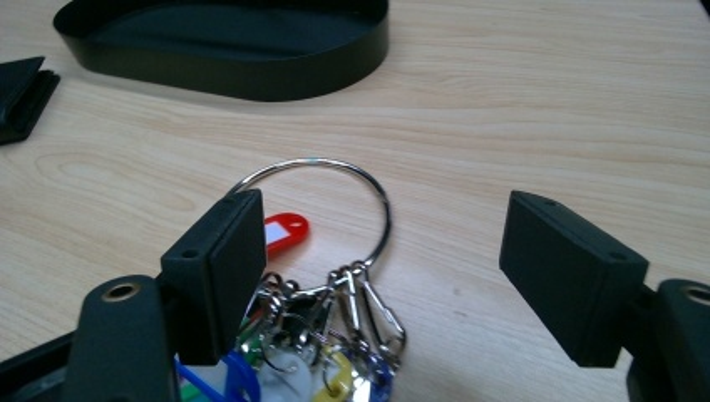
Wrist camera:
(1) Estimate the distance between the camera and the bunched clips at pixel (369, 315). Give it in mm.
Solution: 135 millimetres
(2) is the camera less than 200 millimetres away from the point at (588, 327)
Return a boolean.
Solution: true
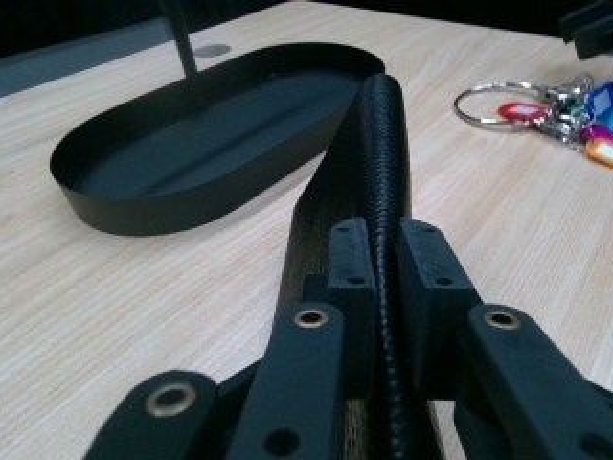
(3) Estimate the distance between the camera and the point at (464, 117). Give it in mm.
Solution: 363 millimetres
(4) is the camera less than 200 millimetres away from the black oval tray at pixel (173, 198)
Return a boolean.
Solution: false
